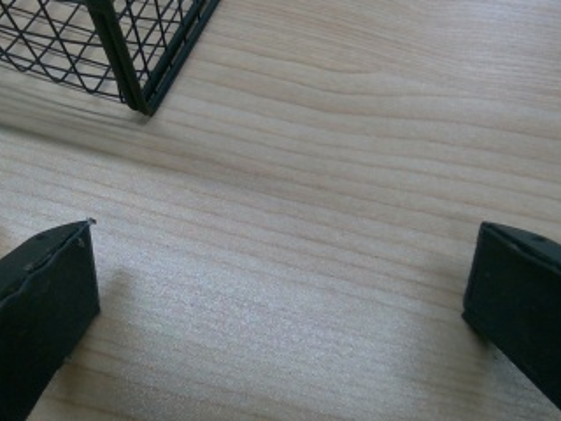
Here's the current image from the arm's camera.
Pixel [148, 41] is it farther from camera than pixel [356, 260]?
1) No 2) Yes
2)
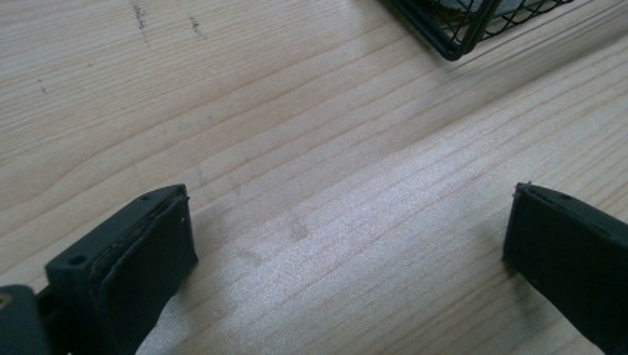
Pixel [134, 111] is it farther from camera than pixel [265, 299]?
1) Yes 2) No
1)
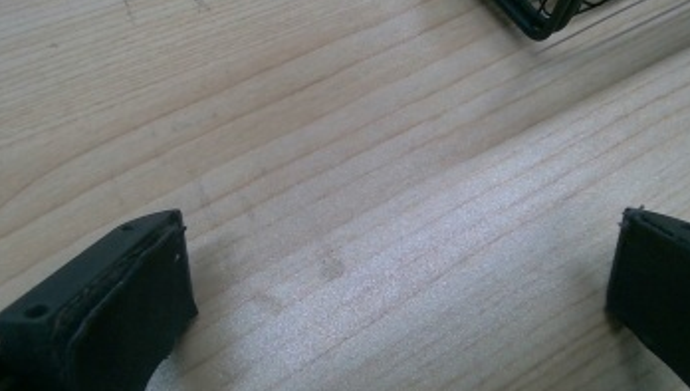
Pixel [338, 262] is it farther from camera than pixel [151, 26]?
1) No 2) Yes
1)
